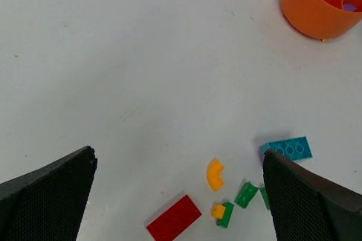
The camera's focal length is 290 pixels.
Compute the depth of the orange lego at (215,173) in camera coordinates. Report lengths in centimeters.
39.7 cm
How wide does the hand have to open to take the red lego at (174,222) in centimeters?
3.1 cm
From the camera's point of view, which is nearer: the bowl at (324,8) or the green legos at (246,194)?
the green legos
What's the z-distance of the red lego at (174,222) from the camera in centimeters?
35.0 cm
